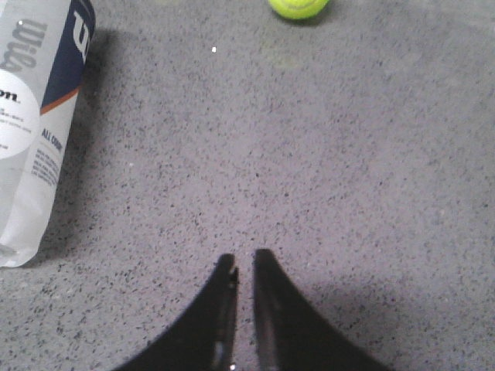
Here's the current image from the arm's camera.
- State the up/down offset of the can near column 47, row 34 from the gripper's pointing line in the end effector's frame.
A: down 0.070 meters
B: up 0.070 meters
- B: up 0.070 meters
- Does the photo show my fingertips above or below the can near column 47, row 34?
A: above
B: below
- B: below
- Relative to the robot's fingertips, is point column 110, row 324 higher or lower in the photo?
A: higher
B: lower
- B: lower
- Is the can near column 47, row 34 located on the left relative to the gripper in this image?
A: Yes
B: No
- A: Yes
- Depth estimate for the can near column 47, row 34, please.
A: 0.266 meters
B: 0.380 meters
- A: 0.266 meters
